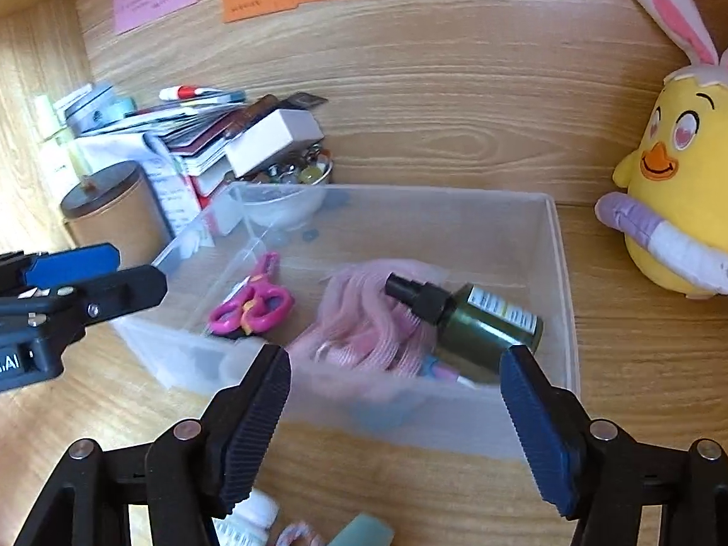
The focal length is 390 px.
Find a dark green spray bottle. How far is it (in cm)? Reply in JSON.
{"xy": [473, 320], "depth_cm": 20.4}
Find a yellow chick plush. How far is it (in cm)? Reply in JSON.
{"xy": [709, 191], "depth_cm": 18.5}
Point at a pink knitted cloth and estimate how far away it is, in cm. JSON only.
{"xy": [366, 327], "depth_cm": 22.3}
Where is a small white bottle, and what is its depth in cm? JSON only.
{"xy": [246, 531], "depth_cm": 14.3}
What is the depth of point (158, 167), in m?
0.32
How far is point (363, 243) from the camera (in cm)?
31.6
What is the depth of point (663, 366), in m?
0.21
